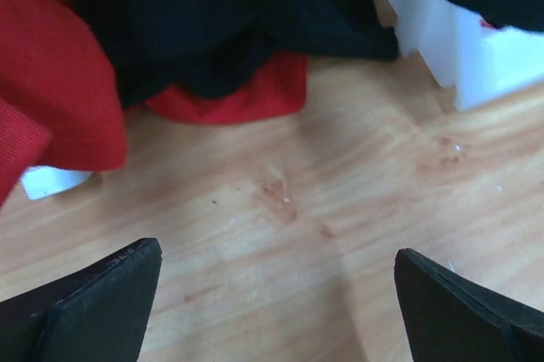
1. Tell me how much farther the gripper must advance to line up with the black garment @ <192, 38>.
about 2.6 inches
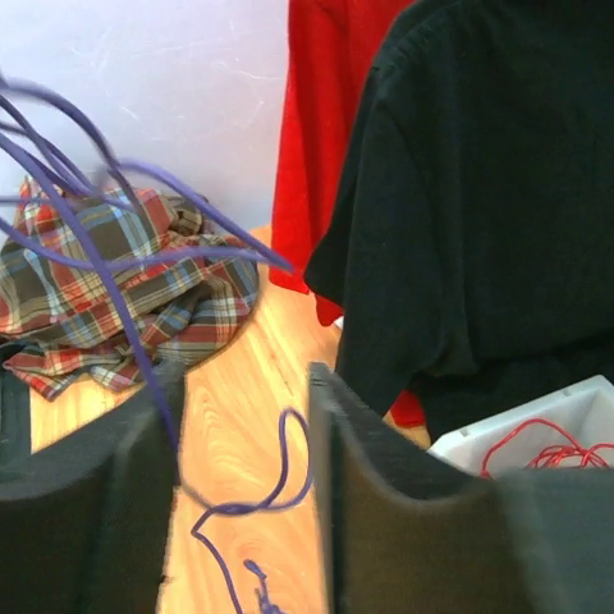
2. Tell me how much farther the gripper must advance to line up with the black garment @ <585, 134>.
about 6.8 inches
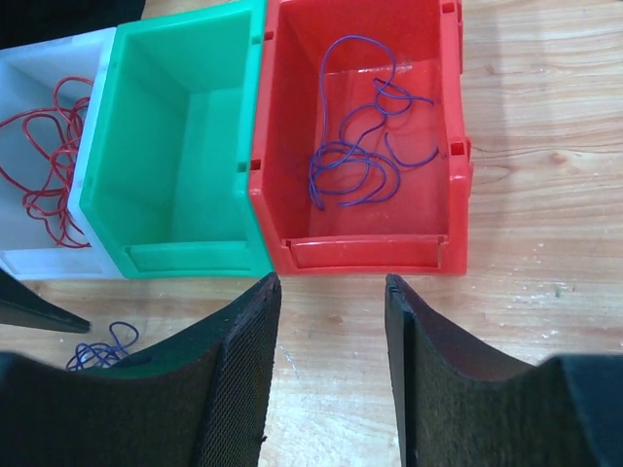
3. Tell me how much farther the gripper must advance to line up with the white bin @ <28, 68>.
about 9.5 inches
